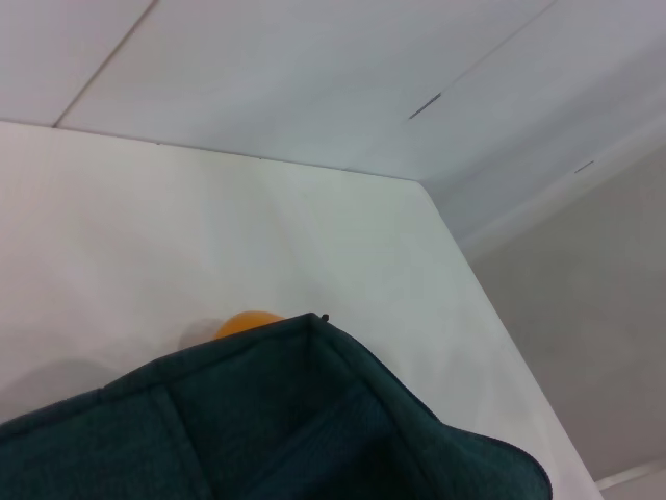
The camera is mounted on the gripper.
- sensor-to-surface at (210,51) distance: 457 mm
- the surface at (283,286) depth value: 568 mm
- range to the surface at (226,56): 470 mm
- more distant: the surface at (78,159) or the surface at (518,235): The surface at (518,235)
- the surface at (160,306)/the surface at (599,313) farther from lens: The surface at (599,313)
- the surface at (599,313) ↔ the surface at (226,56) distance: 1346 mm
